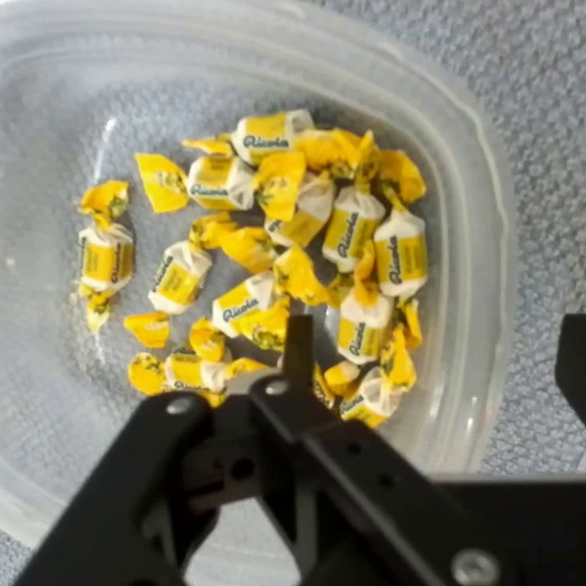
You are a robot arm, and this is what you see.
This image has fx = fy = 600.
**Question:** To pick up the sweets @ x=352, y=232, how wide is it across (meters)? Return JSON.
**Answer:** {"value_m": 0.014}

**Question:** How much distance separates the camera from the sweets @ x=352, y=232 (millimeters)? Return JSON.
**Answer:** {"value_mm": 176}

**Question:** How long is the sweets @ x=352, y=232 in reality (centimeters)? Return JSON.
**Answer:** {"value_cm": 2.4}

